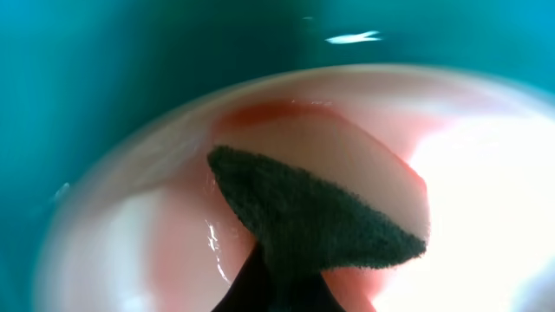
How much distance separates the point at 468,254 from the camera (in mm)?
103

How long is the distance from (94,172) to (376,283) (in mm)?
108

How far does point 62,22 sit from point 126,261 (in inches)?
3.14

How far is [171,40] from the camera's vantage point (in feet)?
0.248

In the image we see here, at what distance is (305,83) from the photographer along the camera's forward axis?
82 millimetres

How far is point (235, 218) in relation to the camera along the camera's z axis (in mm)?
95

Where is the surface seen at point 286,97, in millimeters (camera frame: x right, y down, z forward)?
(2, -18, 85)

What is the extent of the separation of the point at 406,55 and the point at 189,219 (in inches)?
3.40

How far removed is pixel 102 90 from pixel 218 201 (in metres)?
0.048

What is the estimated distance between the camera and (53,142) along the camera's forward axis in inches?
3.43

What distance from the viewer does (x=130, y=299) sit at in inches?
4.24

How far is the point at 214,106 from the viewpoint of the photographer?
0.084 m

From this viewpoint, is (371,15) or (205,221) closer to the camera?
(371,15)

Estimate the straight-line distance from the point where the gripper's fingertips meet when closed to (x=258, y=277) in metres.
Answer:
0.027

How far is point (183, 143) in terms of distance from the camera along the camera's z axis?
0.291 ft

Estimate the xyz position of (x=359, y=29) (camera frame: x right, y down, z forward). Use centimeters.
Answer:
(2.1, -3.4, 7.4)

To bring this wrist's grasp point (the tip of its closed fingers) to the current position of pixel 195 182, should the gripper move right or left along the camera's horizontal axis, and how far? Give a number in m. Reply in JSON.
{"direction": "left", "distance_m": 0.027}

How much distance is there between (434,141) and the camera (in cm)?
8.8

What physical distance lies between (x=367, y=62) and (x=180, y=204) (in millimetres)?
75

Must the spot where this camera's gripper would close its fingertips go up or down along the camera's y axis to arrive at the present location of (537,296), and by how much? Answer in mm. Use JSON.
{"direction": "down", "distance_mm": 21}

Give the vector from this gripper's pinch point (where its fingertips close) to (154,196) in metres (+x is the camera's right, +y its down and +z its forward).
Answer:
(-0.041, -0.020, 0.001)

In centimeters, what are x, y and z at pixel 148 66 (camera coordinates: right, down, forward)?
(-3.6, -2.5, 7.8)

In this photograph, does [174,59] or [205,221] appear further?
[205,221]

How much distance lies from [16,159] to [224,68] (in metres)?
0.072

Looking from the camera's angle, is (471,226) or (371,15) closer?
(371,15)
